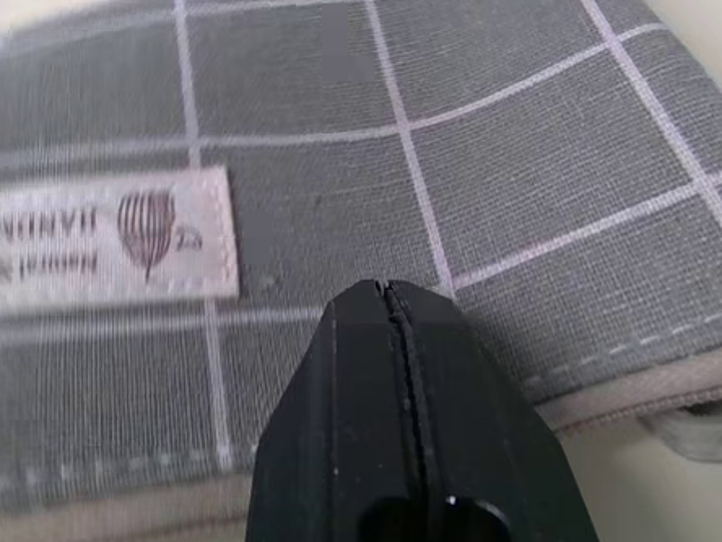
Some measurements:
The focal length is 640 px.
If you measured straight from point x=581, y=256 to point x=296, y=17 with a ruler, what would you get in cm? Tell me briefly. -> About 7.5 centimeters.
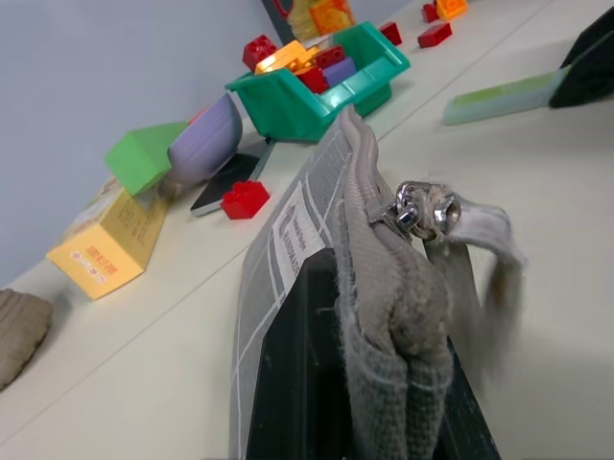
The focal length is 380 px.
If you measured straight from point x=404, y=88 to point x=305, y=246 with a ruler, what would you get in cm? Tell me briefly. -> About 31.7 centimeters.
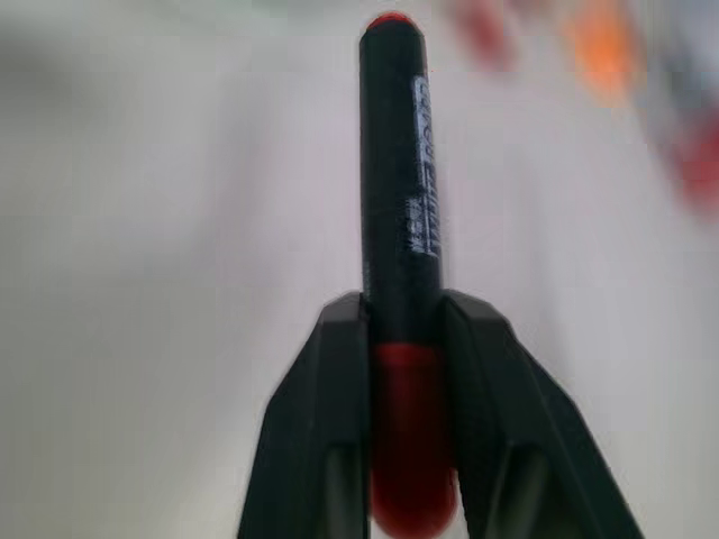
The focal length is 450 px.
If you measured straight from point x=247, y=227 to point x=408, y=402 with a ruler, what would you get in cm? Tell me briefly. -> About 11.2 centimeters.
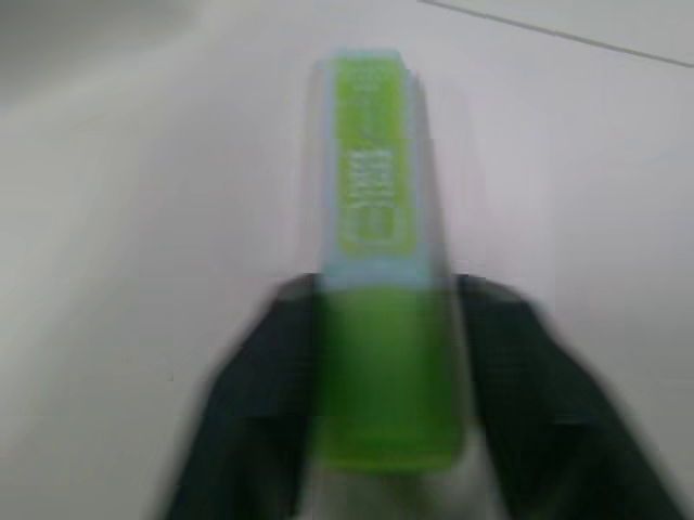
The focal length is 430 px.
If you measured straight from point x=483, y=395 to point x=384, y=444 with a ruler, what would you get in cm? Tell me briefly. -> About 1.9 centimeters.
